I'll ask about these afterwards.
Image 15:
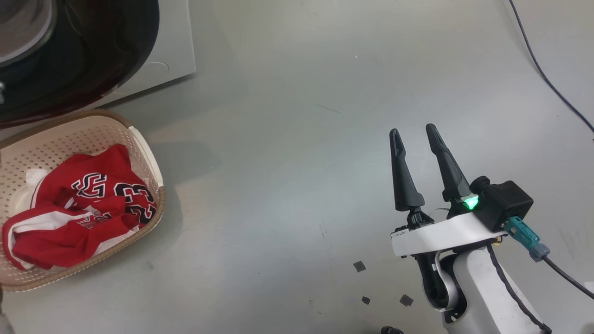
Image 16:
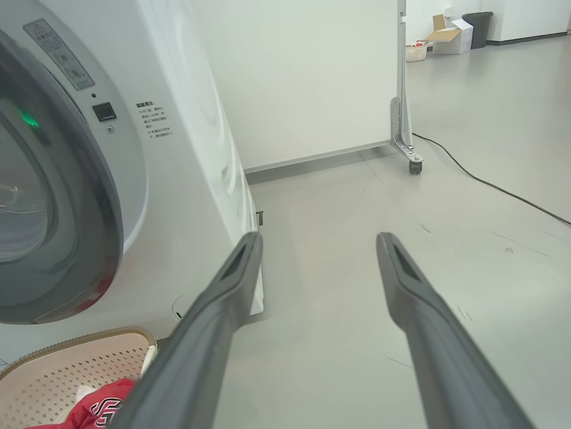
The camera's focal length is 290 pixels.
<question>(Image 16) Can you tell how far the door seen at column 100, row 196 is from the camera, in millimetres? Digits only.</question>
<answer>312</answer>
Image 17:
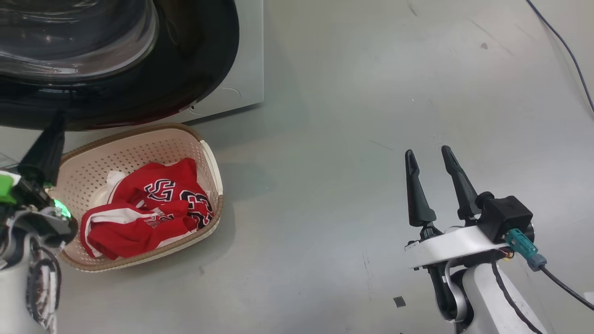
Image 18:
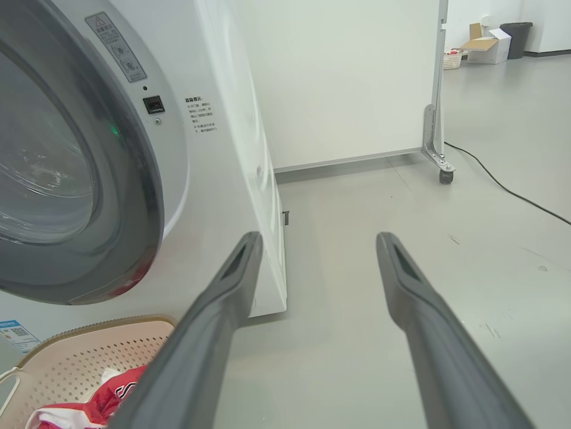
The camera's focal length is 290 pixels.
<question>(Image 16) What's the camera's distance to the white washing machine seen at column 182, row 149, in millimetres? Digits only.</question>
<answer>385</answer>
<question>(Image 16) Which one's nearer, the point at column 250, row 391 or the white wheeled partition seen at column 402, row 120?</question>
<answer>point at column 250, row 391</answer>
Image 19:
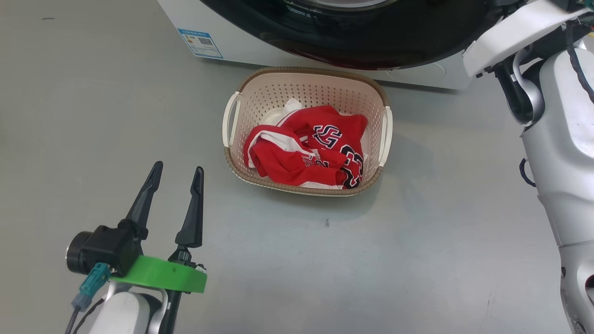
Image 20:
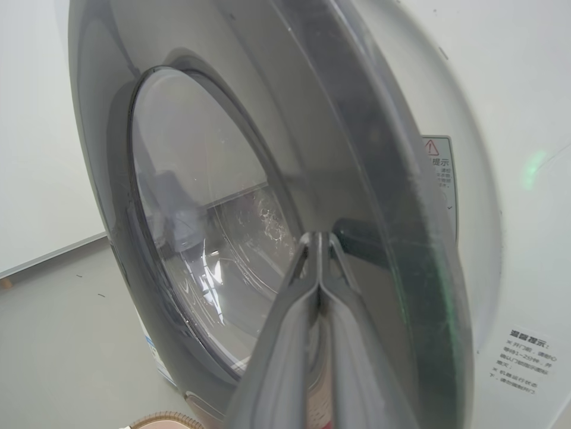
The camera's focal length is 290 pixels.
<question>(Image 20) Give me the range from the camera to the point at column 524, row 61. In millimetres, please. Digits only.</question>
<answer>109</answer>
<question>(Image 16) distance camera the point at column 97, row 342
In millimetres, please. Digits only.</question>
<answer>489</answer>
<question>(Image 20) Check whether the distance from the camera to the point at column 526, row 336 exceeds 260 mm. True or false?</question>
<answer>false</answer>
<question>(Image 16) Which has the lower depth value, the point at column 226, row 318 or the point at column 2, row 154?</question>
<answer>point at column 226, row 318</answer>
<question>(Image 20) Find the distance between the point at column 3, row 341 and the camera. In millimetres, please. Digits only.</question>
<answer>680</answer>
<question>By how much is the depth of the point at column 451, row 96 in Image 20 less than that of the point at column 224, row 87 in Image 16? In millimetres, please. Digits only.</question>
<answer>772</answer>
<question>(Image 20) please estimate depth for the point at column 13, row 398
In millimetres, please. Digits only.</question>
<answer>564</answer>
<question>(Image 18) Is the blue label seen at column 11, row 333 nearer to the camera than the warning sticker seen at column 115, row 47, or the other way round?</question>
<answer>warning sticker</answer>
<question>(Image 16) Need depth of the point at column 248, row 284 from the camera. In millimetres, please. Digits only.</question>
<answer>88</answer>
